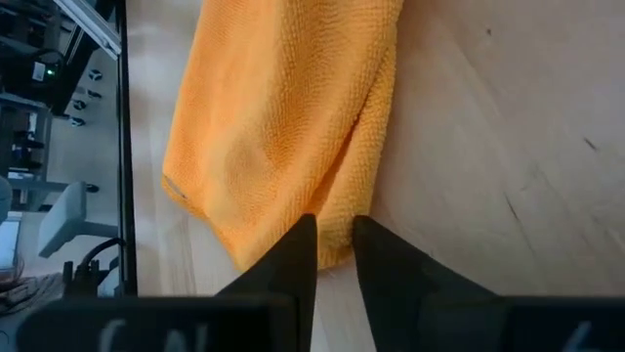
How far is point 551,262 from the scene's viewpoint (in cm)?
7.8

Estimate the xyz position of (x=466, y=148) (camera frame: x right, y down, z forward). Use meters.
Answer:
(0.047, -0.009, 0.095)

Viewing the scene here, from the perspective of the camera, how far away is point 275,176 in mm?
139

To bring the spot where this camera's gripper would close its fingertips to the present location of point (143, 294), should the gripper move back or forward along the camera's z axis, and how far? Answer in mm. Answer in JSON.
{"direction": "forward", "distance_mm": 121}

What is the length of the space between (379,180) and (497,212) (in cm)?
3.8

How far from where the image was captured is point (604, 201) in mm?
73

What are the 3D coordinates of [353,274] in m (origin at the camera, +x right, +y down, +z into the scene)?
(0.016, 0.035, 0.115)

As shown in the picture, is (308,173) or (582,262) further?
(308,173)

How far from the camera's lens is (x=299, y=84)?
129 mm

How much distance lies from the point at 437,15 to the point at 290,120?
0.216 ft

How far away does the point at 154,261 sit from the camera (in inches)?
8.92

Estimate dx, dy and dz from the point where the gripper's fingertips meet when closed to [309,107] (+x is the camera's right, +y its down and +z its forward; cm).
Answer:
(-1.1, -4.7, 2.1)

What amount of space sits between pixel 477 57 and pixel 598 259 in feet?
0.21

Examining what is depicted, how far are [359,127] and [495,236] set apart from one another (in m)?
0.05

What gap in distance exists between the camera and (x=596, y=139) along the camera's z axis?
2.97 inches

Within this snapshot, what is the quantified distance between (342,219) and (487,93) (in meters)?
0.06

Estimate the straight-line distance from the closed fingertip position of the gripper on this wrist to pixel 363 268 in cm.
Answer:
2.0

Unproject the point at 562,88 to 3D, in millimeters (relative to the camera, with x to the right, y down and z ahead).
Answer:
(65, -23, 81)

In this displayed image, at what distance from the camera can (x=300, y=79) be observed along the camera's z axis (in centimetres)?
12.9

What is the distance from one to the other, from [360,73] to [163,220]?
0.18 m

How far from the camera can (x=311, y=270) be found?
6.6cm

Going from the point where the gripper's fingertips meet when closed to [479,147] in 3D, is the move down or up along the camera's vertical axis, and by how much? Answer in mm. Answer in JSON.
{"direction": "up", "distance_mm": 27}

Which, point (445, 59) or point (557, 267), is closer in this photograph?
point (557, 267)

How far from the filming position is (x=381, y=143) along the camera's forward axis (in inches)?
4.36
